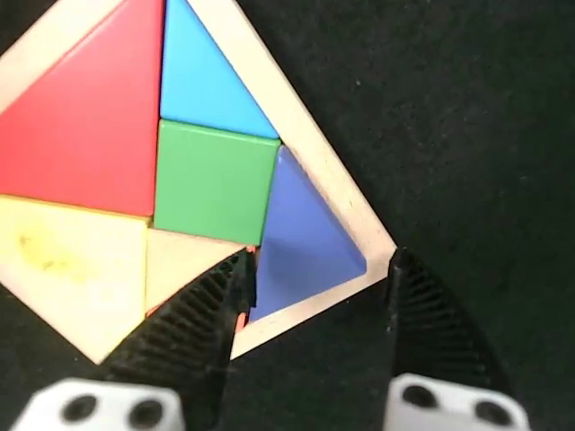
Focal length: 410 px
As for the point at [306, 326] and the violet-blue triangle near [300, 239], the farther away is the point at [306, 326].
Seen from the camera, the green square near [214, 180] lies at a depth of 0.132 metres.
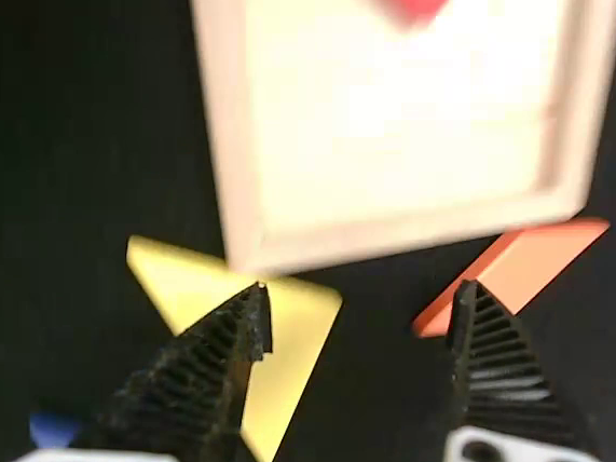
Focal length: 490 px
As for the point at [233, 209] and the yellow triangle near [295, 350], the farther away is the yellow triangle near [295, 350].
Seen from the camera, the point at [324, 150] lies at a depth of 0.153 metres.
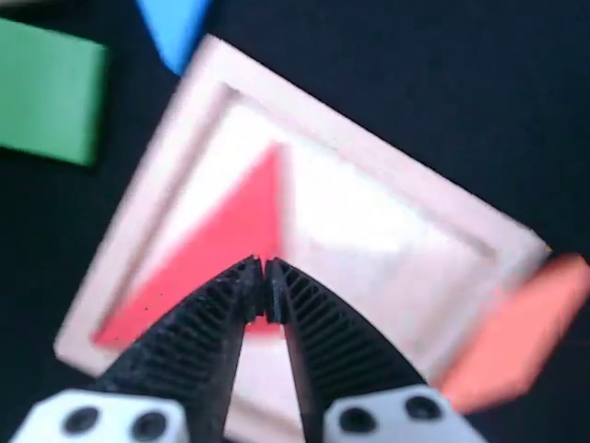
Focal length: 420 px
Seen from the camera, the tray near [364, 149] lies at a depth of 0.135 metres.
